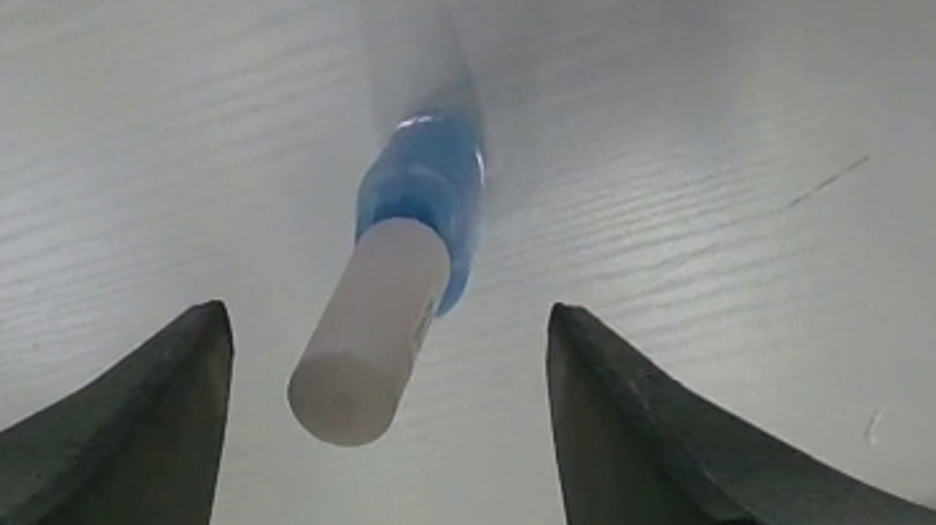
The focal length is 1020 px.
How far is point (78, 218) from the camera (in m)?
0.237
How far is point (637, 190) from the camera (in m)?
0.206
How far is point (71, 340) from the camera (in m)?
0.251
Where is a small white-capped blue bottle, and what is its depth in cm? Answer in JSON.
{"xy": [404, 278], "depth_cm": 15.2}
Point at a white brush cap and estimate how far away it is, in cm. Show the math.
Position in the image: (347, 386)
Edges: (327, 309), (418, 354)
Size in pixels = sqrt((418 - 327)^2 + (354 - 309)^2) = 102 px
Actual size ≈ 1.4 cm
Depth = focal length * actual size / size in pixels = 1020 * 1.4 / 102 = 14.0 cm
